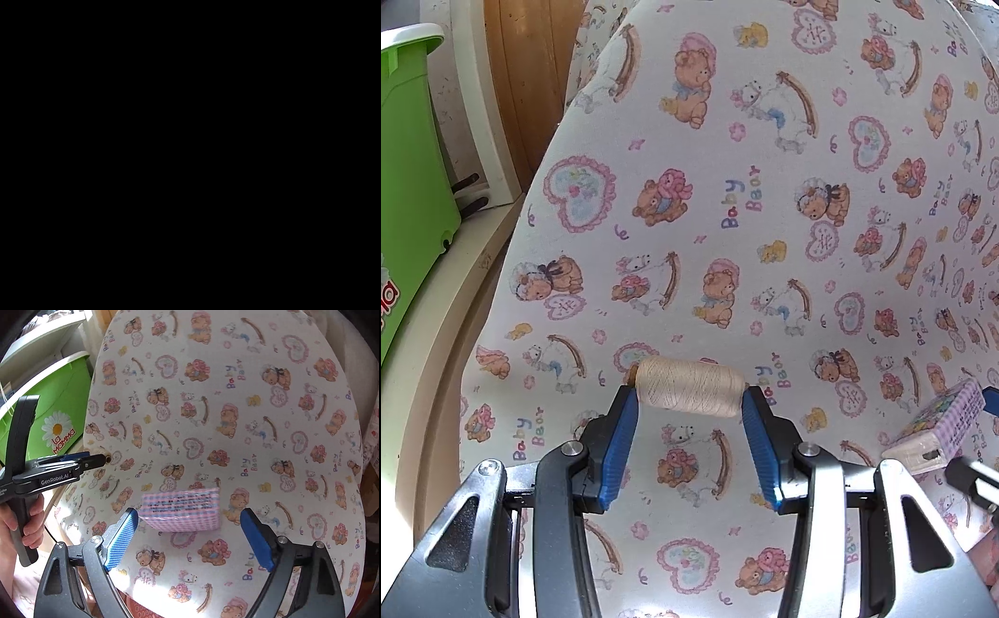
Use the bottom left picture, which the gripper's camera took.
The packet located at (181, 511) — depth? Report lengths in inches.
4.4
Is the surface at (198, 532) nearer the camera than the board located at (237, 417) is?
Yes.
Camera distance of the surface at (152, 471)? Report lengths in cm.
23.2
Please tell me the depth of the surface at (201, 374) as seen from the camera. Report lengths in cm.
15.3
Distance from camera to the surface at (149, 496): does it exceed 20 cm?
No.
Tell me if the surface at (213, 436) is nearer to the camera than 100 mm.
No.
